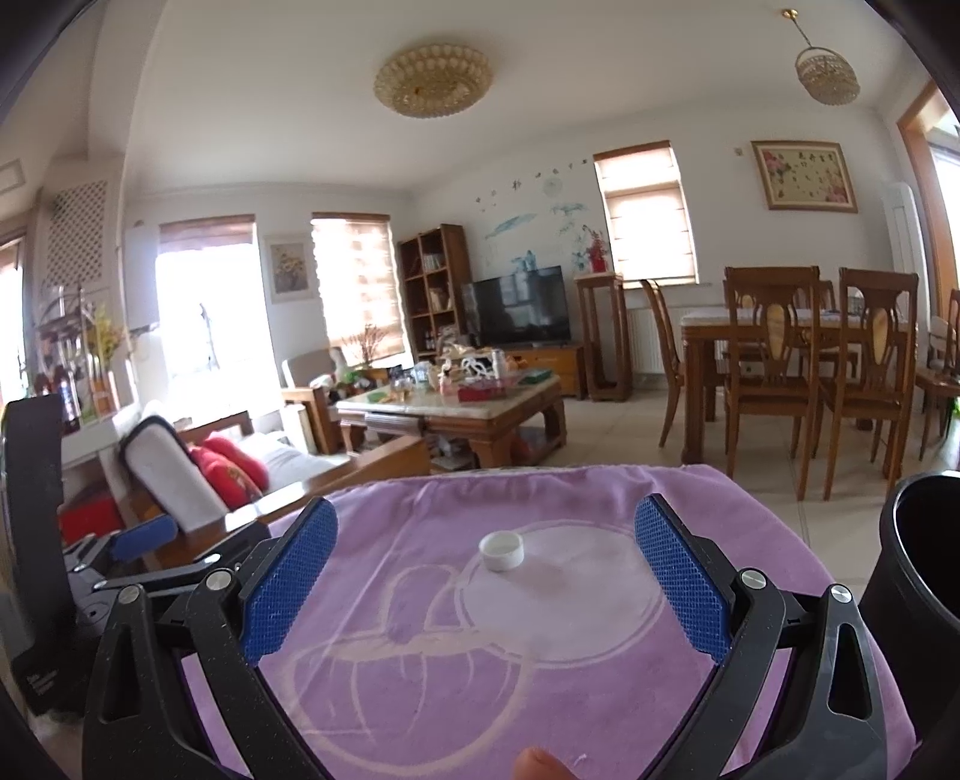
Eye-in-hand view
(1) Could a parallel gripper set to 0.02 metres close around the white bottle cap?
Solution: nope
(2) For the cluttered coffee table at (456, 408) and the white bottle cap, whose distance to the camera is larger?
Solution: the cluttered coffee table
(3) Camera-to-purple towel range in m?
Solution: approx. 0.150 metres
